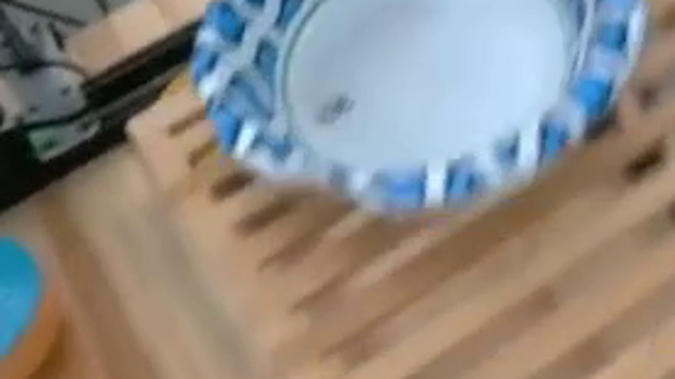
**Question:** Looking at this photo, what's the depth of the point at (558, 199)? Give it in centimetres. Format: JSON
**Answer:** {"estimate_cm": 31.1}

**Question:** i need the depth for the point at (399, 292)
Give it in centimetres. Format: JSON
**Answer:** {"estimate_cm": 30.1}

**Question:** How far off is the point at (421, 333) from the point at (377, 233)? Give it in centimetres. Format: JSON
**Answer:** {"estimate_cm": 5.3}

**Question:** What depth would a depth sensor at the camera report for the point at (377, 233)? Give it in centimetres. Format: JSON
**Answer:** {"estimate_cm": 32.4}

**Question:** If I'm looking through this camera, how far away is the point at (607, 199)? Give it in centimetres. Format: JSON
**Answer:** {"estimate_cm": 30.6}

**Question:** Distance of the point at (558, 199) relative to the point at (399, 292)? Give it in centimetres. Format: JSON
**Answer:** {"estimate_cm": 7.3}

